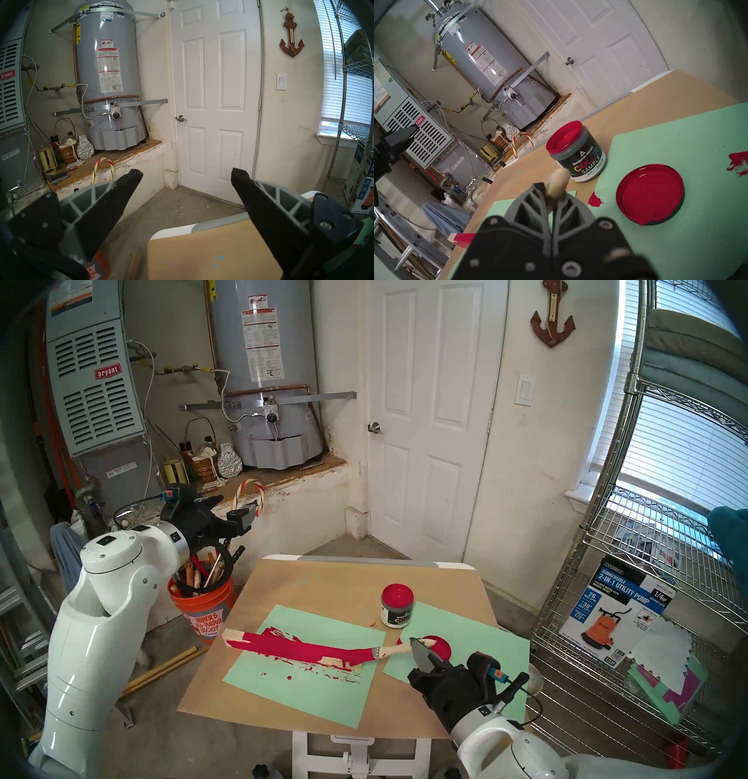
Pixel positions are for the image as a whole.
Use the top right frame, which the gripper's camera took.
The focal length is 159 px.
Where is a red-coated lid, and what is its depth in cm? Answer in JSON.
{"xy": [649, 195], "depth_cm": 15.9}
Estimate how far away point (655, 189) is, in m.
0.159
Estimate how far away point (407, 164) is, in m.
1.507
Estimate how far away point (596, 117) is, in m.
0.400
